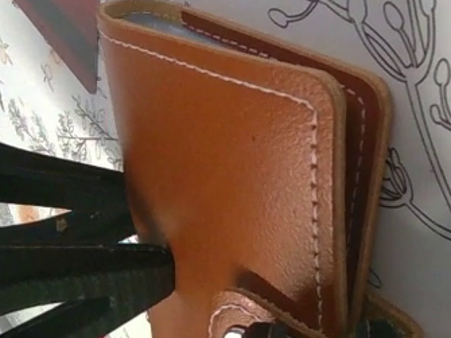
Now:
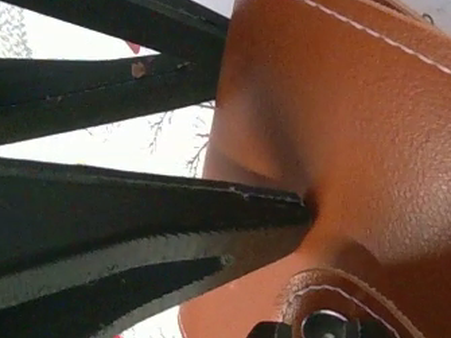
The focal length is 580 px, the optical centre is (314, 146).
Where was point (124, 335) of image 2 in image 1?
out of view
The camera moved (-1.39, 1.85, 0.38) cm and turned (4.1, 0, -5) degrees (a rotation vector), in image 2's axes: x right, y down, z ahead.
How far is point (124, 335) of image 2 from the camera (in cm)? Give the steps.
Same point in image 1: out of view, so can't triangulate
Estimated depth ≈ 22.1 cm
